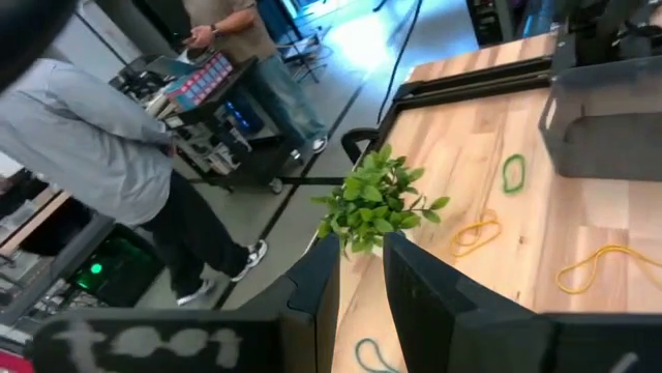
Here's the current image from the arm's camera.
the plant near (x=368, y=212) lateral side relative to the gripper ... Right.
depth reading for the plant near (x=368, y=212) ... 40.2 cm.
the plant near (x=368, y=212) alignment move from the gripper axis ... Right: 3.2 cm, down: 10.7 cm.
